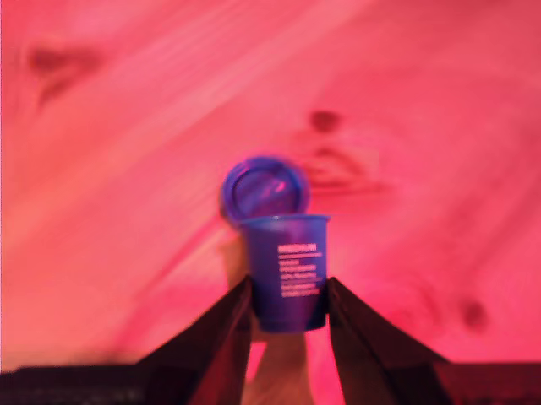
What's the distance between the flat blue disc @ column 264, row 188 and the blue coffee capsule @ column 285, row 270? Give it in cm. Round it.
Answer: 6 cm
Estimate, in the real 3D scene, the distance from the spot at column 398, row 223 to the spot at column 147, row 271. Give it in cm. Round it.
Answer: 11 cm
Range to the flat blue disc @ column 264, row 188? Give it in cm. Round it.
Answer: 17 cm
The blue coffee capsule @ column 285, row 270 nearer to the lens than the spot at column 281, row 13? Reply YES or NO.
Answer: YES
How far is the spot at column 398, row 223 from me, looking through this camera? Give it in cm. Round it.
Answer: 17 cm
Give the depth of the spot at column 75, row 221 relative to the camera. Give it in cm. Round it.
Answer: 15 cm
